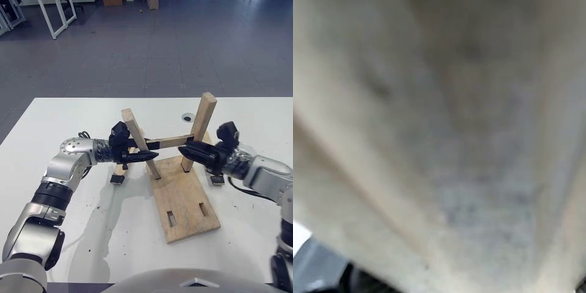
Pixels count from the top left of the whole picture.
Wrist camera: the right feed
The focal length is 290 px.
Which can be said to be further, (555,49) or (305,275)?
(305,275)

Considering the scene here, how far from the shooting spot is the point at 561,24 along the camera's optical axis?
31 mm

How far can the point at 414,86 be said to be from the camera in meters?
0.038

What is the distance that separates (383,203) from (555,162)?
0.099 ft

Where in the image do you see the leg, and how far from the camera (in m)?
[480,92], 0.037 m

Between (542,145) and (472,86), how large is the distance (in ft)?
0.045

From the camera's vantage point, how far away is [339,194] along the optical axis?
0.173ft

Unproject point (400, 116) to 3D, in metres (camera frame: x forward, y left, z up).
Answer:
(0.041, 0.005, 0.004)

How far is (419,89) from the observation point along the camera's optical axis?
1.51 inches

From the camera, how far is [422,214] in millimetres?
54

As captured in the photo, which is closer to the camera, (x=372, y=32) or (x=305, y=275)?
(x=372, y=32)

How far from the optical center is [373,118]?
0.042 meters

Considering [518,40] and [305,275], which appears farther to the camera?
[305,275]

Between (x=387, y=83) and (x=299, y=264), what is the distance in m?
0.045

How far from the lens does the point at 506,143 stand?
4.0 cm

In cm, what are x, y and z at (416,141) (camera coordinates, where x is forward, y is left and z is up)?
(4.3, 0.3, 0.1)

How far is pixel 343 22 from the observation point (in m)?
0.036
